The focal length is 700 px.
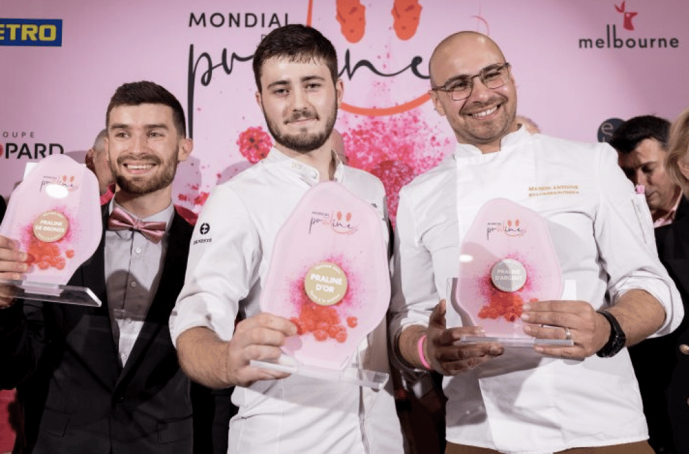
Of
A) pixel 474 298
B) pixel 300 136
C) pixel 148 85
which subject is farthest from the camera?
pixel 148 85

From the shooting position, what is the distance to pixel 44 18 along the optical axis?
2.84 m

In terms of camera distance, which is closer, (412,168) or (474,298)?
(474,298)

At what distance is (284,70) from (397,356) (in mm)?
852

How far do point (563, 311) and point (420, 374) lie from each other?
0.89 meters

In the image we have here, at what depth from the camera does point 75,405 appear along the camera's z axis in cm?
210

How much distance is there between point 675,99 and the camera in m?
2.83

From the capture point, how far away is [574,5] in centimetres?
287

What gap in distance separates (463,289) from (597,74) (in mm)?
1617

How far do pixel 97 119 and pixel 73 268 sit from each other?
3.88 feet

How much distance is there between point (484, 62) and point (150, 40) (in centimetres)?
149

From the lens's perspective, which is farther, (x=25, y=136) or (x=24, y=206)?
(x=25, y=136)

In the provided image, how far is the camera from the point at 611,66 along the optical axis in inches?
112

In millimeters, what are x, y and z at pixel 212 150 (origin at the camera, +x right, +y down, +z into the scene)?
(-528, -305, 2793)

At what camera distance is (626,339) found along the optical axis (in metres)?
1.58

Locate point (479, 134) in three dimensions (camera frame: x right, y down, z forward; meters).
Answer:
(0.38, -0.26, 1.98)

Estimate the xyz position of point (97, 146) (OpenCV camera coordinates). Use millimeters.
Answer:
(-988, -323, 2777)

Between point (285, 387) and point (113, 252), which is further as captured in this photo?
point (113, 252)

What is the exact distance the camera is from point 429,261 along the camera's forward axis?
199 centimetres

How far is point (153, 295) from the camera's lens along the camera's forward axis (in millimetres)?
2223

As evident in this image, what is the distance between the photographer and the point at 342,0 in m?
2.83

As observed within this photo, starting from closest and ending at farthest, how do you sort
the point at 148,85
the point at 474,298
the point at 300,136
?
1. the point at 474,298
2. the point at 300,136
3. the point at 148,85

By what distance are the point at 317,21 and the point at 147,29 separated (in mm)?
693
